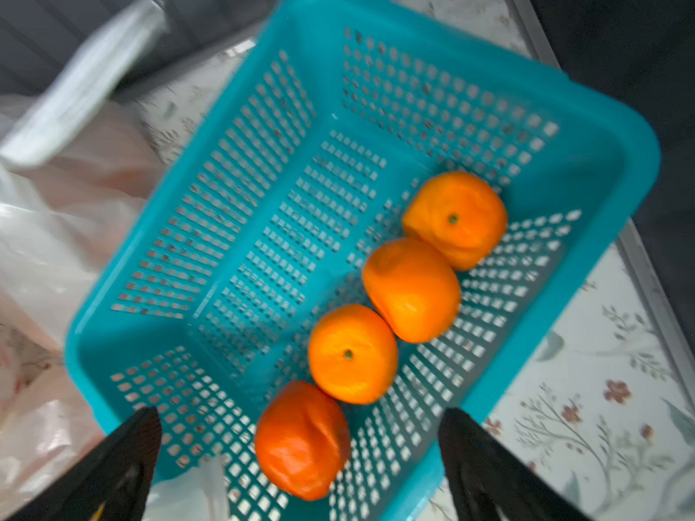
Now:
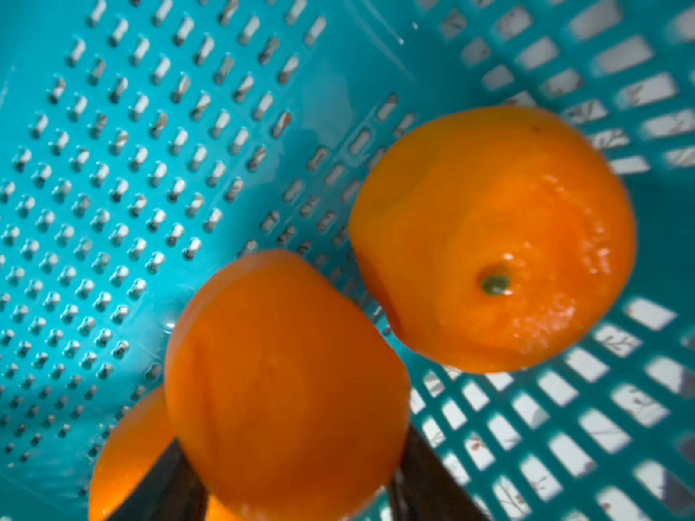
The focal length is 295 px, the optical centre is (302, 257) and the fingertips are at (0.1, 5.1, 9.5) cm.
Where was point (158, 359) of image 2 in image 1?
[317, 303]
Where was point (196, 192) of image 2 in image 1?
[339, 223]
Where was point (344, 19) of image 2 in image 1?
[393, 158]
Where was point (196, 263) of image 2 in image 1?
[336, 254]
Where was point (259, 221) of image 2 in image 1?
[365, 232]
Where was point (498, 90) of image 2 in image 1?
[450, 167]
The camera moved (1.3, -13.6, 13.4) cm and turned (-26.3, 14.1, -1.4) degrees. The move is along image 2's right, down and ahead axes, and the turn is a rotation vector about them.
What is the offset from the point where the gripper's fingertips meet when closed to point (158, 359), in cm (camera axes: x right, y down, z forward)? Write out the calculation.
Match in image 1: (317, 303)
Lens distortion: small
With the camera's turn undone = (317, 303) rotated by (26.3, -14.1, 1.4) degrees = (242, 163)
Shift in y = 163 - 359 = -196 px
Pixels from centre = 163 - 257 = -94 px
Depth = (focal length * move down - pixels from centre * move ahead) / shift = (295 * (-13.6) - (-94) * 13.4) / (-196) = (-4012 - (-1259.6)) / (-196) = -2752.4 / (-196) = 14.0 cm
Right of the camera ≈ -6.8 cm
Down from the camera ≈ 4.5 cm
From the fingertips = (right, down, depth) - fingertips = (-6.8, 4.5, 14.0) - (0.1, 5.1, 9.5) = (-6.9, -0.6, 4.5) cm
Between the fingers? no
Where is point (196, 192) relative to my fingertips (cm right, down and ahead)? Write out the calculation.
Match in image 1: (339, 223)
Lens distortion: small
With the camera's turn undone = (339, 223) rotated by (26.3, -14.1, 1.4) degrees = (268, 66)
Shift in y = 66 - 192 = -126 px
Pixels from centre = 66 - 257 = -191 px
Depth = (focal length * move down - pixels from centre * move ahead) / shift = (295 * (-13.6) - (-191) * 13.4) / (-126) = (-4012 - (-2559.4)) / (-126) = -1452.6 / (-126) = 11.5 cm
Right of the camera ≈ -4.2 cm
Down from the camera ≈ -2.4 cm
From the fingertips = (right, down, depth) - fingertips = (-4.2, -2.4, 11.5) - (0.1, 5.1, 9.5) = (-4.3, -7.5, 2.0) cm
Between the fingers? no
